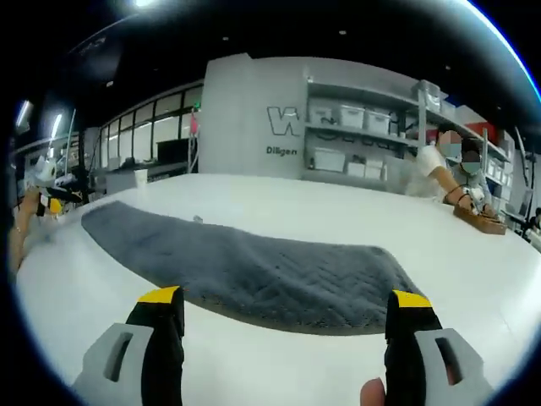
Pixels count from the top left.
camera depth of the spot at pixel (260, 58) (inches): 83.3
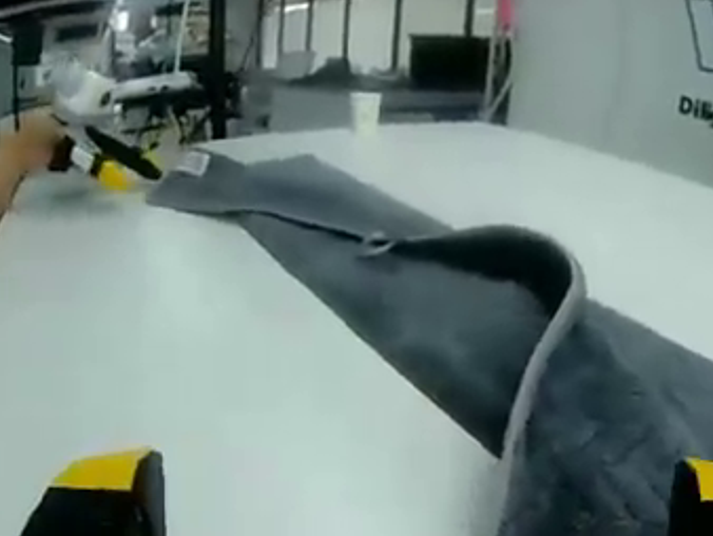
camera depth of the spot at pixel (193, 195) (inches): 19.8
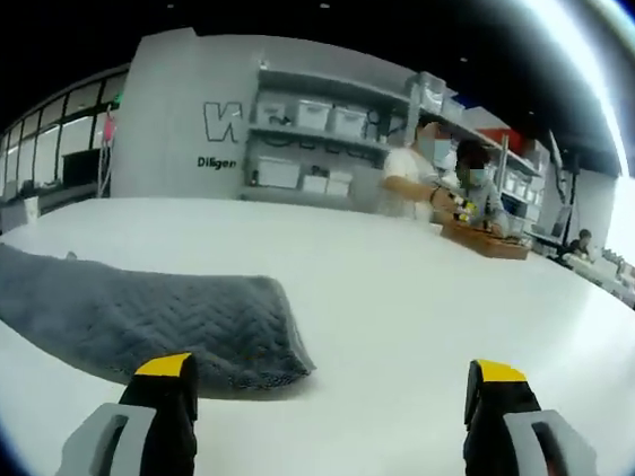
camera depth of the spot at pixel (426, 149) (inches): 45.8
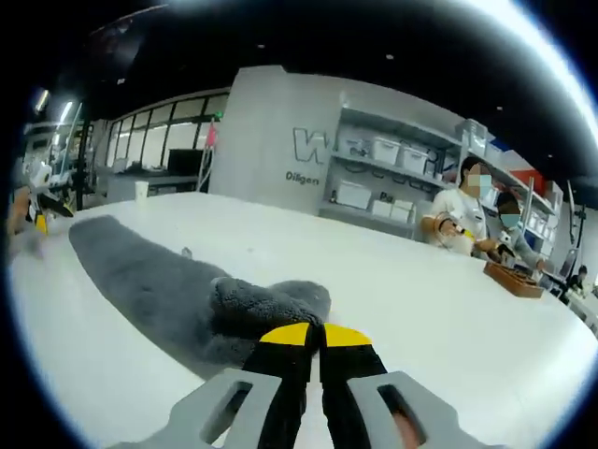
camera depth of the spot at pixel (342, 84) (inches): 85.9
